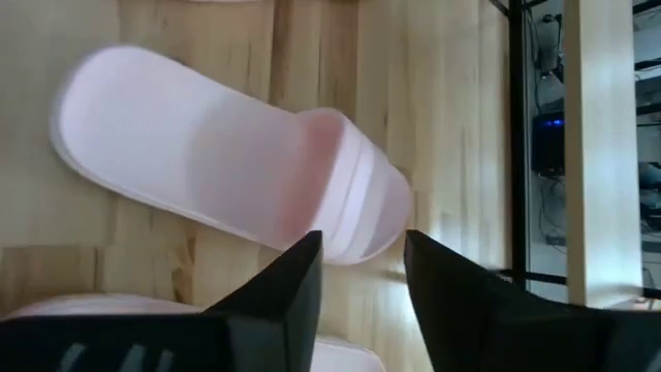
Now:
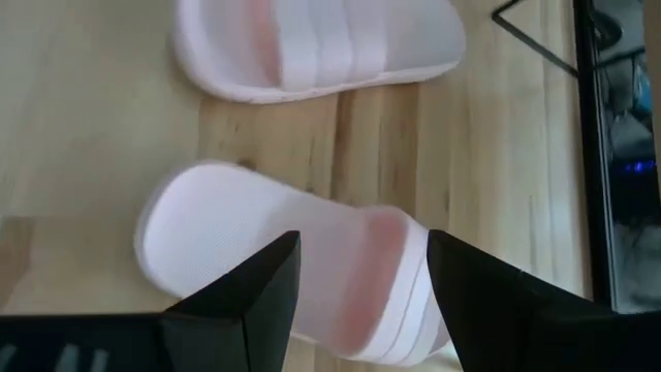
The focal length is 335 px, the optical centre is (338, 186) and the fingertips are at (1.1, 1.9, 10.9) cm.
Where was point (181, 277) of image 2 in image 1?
[106, 164]
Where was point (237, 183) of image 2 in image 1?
[165, 73]
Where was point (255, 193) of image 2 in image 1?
[187, 87]
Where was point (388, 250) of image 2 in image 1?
[328, 150]
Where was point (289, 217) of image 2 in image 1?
[225, 115]
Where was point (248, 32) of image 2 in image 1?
out of view
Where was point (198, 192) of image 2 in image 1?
[124, 77]
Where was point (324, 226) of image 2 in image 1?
[262, 129]
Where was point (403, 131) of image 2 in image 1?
[342, 48]
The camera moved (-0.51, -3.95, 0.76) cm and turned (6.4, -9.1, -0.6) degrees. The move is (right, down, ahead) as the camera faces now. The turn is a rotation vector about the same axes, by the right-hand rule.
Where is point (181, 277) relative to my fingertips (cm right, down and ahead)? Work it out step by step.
Match in image 1: (106, 164)
Lens distortion: small
Corrected for the turn = (106, 164) rotated by (-6.4, 9.1, 0.6) degrees = (178, 200)
Disparity in y = 200 − 277 = -77 px
Pixels from centre = 200 − 186 = 14 px
Depth = (focal length × move down − pixels from centre × move ahead) ÷ disparity = (335 × (-3.95) − 14 × 0.76) ÷ (-77) = (-1323.25 − 10.64) ÷ (-77) = -1333.89 ÷ (-77) = 17.3 cm
Right of the camera = (x − centre x) × depth ÷ focal length = (181 − 338) × 17.3 ÷ 335 = -8.1 cm
Down from the camera = (y − centre y) × depth ÷ focal length = (277 − 186) × 17.3 ÷ 335 = 4.7 cm
Offset = (right, down, depth) − fingertips = (-8.1, 4.7, 17.3) − (1.1, 1.9, 10.9) = (-9.2, 2.8, 6.4) cm
Between the fingers? no
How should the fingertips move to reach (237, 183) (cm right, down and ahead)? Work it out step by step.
Match in image 1: (165, 73)
Lens distortion: small
Corrected for the turn = (165, 73) rotated by (-6.4, 9.1, 0.6) degrees = (233, 118)
Disparity in y = 118 − 183 = -65 px
Pixels from centre = 118 − 186 = -68 px
Depth = (focal length × move down − pixels from centre × move ahead) ÷ disparity = (335 × (-3.95) − (-68) × 0.76) ÷ (-65) = (-1323.25 − (-51.68)) ÷ (-65) = -1271.57 ÷ (-65) = 19.6 cm
Right of the camera = (x − centre x) × depth ÷ focal length = (237 − 338) × 19.6 ÷ 335 = -5.9 cm
Down from the camera = (y − centre y) × depth ÷ focal length = (183 − 186) × 19.6 ÷ 335 = -0.2 cm
Offset = (right, down, depth) − fingertips = (-5.9, -0.2, 19.6) − (1.1, 1.9, 10.9) = (-7.0, -2.1, 8.7) cm
Between the fingers? no
